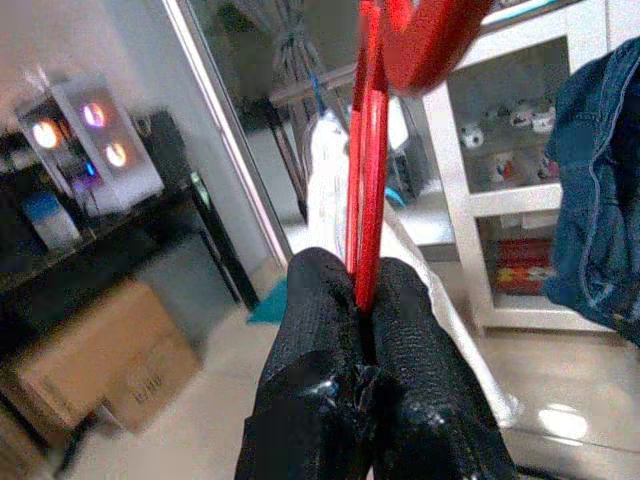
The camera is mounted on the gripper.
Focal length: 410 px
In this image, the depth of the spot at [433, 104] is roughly 921 millimetres.
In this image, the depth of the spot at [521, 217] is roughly 1012 millimetres.
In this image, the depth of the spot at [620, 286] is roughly 451 millimetres.
